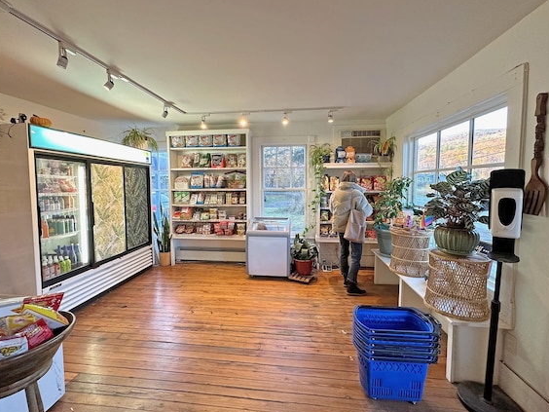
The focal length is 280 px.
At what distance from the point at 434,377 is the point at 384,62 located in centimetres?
251

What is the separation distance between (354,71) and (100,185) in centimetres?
322

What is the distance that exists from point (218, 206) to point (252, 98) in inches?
82.9

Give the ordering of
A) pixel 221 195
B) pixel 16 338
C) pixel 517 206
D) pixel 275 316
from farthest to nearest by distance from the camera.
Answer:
pixel 221 195 → pixel 275 316 → pixel 517 206 → pixel 16 338

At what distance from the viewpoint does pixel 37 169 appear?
2597 mm

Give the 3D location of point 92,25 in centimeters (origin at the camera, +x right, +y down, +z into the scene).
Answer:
(-119, -117, 175)

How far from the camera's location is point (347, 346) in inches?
97.0

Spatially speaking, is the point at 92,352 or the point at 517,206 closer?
the point at 517,206

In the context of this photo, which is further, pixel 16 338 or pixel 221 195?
pixel 221 195

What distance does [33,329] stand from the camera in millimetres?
1045

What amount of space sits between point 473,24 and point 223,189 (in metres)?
3.60

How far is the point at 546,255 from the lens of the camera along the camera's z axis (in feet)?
5.46

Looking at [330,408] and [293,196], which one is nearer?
[330,408]

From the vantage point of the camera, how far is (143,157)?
4.24 meters

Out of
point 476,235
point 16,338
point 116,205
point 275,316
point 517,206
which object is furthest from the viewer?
point 116,205

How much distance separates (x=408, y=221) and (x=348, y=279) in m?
1.15

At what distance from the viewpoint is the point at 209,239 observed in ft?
15.2

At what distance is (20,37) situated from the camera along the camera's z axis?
6.09 feet

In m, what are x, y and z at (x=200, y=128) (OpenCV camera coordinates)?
(-1.32, -1.37, 4.81)

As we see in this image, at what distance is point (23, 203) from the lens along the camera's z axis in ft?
8.26

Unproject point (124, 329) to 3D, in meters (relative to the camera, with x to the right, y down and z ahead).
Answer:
(-1.47, 1.20, 2.68)

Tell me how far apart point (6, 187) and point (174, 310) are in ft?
6.60

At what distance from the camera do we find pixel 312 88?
2984 millimetres
